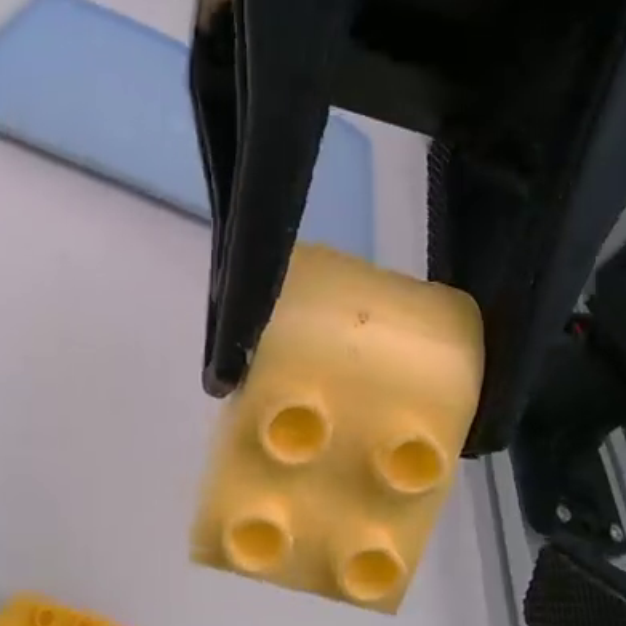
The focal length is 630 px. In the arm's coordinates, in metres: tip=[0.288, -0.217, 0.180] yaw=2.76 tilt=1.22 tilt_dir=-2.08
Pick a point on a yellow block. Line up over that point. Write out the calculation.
Yellow block: at (348, 426)
Going straight down, the gripper lands at: (228, 578)
Gap right in the image ≈ 0.006 m
Gap up in the image ≈ 0.009 m
Image right, in the arm's axes = (cos(yaw), sin(yaw)) = (cos(2.76), sin(2.76)) = (-0.928, 0.372)
Image up, in the arm's axes = (-sin(yaw), cos(yaw)) = (-0.372, -0.928)
Move = gap right * image right + gap up * image up = 0.006 * (-0.928, 0.372) + 0.009 * (-0.372, -0.928) = (-0.009, -0.006) m
Goal = tip + move = (0.288, -0.217) + (-0.009, -0.006) = (0.279, -0.223) m
Length of the move = sqrt((-0.009)^2 + (-0.006)^2) = 0.011 m
Lined up before the move (within 0.02 m)? 0.011 < 0.02, so yes
